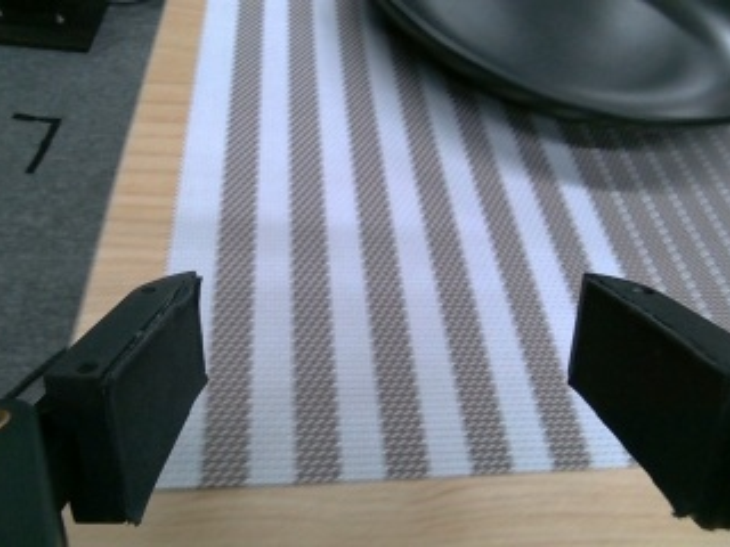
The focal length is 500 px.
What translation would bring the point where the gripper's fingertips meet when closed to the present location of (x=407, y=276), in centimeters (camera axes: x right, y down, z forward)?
(0.8, -0.6, 4.3)

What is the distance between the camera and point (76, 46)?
111.9cm

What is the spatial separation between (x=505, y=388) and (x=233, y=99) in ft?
0.468

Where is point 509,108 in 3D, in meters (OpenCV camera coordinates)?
(0.061, -0.070, 0.213)

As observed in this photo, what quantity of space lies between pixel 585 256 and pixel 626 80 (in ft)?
0.381

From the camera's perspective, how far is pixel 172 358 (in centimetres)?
7.7

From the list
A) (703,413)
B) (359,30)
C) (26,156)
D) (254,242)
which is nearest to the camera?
(703,413)

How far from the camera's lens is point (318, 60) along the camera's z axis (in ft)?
0.689

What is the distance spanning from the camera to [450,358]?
0.144 meters

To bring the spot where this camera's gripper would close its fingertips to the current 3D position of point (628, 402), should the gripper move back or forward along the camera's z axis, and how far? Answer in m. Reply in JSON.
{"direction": "back", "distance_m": 0.033}

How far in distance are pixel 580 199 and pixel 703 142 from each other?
3.18 inches

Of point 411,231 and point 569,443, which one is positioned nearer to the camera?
point 569,443

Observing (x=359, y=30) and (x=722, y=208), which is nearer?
(x=722, y=208)

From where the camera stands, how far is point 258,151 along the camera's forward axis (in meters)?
0.176

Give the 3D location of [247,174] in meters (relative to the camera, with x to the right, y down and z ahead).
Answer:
(-0.041, -0.034, 0.169)

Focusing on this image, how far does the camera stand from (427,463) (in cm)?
12.7

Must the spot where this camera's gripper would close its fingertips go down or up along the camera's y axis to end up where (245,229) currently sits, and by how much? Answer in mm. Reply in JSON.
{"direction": "up", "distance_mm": 22}

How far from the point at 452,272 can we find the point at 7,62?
1.331 meters

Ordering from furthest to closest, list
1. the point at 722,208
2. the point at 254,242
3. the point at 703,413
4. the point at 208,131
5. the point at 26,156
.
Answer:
the point at 26,156 → the point at 722,208 → the point at 208,131 → the point at 254,242 → the point at 703,413

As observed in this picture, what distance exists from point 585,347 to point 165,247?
118mm

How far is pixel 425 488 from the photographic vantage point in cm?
12.4

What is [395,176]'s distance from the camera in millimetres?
180

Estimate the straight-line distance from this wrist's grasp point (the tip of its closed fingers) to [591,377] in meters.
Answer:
0.045

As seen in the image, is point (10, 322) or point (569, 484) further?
point (10, 322)

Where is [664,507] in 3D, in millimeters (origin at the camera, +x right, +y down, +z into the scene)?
(78, 61, 131)

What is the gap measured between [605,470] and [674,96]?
0.174 meters

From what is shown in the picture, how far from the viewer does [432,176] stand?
18.3 cm
